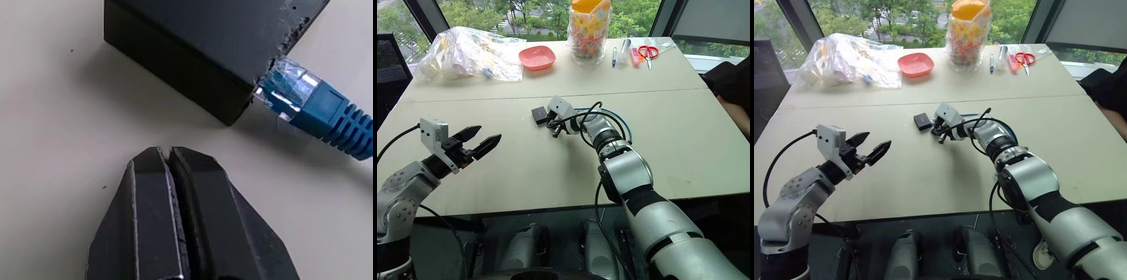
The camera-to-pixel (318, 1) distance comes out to 115 mm.
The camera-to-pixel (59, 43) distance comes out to 115 mm.
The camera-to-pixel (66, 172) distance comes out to 100 mm.
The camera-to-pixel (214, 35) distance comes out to 104 mm.
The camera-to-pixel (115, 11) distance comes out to 105 mm.
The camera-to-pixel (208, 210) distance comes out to 69 mm.
